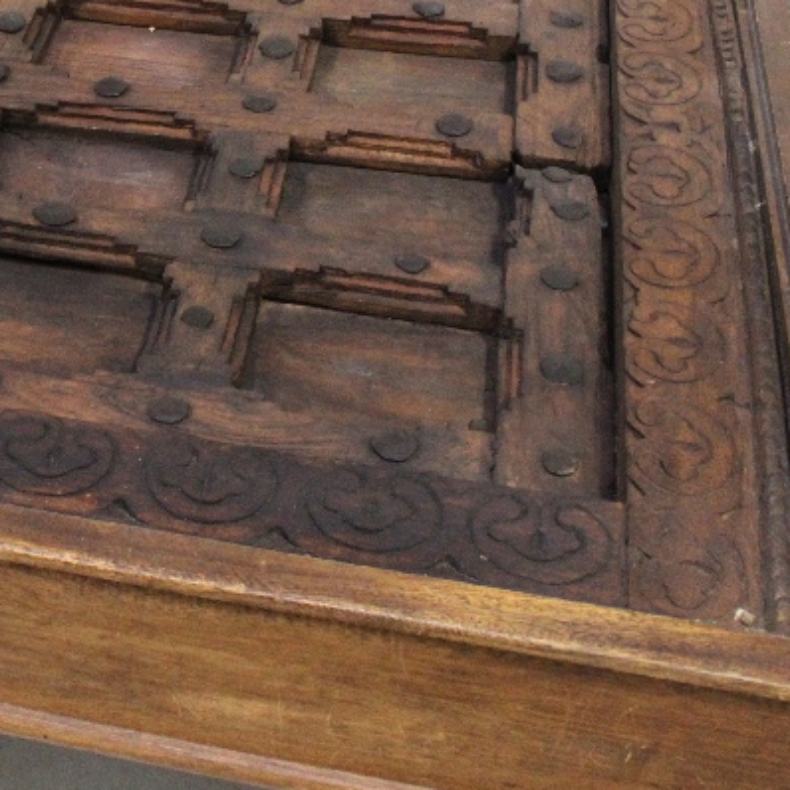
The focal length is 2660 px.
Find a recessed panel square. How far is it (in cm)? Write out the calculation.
Location: (370, 370)
Opposite edges: (249, 350), (491, 390)
Size in the image = sqrt((491 - 249)^2 + (390 - 350)^2) = 245 px
True size: about 14.6 cm
Distance = focal length * true size / size in the image = 2660 * 14.6 / 245 = 158.5 cm
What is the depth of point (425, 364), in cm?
158.2
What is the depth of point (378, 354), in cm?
159.3
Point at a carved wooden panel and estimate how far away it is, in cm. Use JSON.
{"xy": [14, 199], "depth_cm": 170.2}
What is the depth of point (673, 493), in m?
1.428
